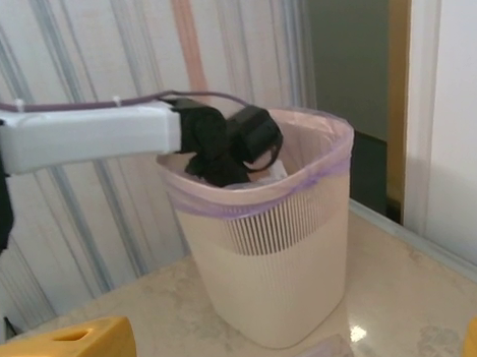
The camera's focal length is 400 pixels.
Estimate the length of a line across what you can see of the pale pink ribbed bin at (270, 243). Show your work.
Real size ≈ 24.6 cm
Edge pixels: (196, 261), (347, 201)
Apparent size = sqrt((347 - 196)^2 + (261 - 201)^2) = 162 px
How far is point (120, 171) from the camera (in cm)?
78.3
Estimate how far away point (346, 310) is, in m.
0.68
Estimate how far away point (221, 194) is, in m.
0.47
